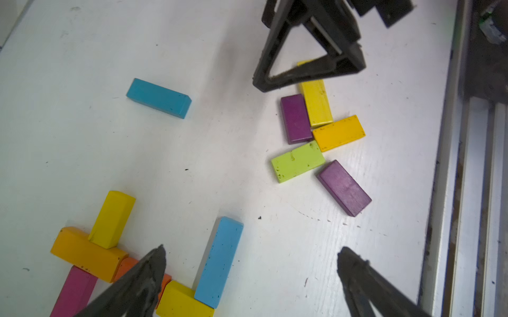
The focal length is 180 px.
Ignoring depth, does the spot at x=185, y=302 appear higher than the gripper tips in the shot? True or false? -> false
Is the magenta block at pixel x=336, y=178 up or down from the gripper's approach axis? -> down
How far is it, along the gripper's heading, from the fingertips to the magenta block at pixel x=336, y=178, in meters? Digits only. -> 0.117
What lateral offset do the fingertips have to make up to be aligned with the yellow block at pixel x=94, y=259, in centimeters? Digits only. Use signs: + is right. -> -18.9
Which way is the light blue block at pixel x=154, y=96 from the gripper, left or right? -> left
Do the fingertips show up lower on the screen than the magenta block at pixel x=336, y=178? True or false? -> true
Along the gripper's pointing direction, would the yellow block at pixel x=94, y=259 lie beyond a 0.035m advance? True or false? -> true
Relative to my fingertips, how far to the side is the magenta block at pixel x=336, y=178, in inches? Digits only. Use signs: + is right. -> +4.0
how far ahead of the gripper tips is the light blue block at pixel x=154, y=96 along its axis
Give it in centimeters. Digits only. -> 19.9
